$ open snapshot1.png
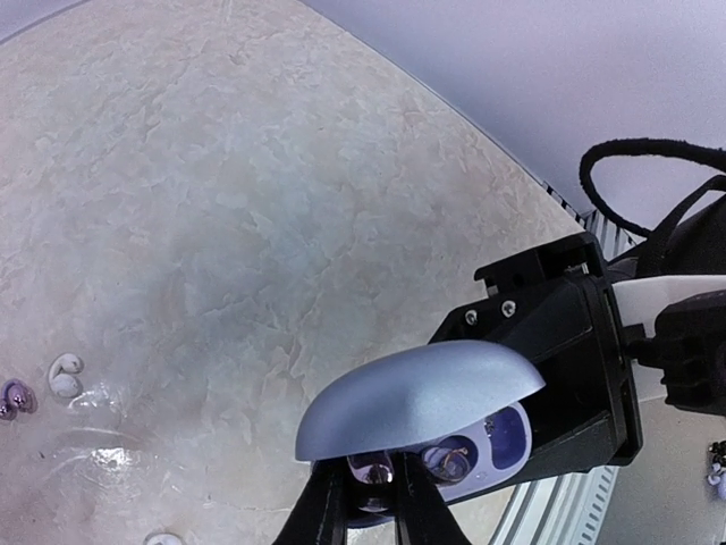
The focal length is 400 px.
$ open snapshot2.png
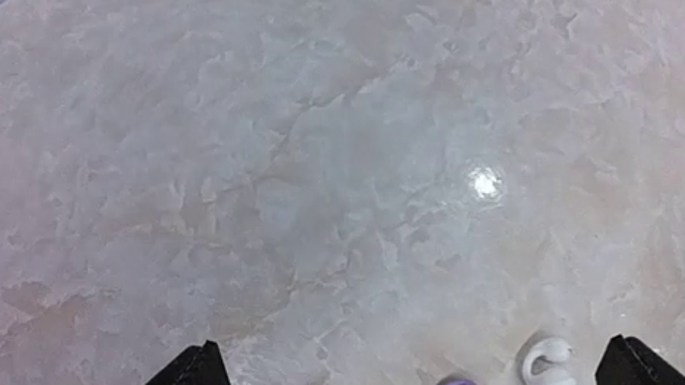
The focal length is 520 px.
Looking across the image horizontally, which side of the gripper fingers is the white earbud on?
Right.

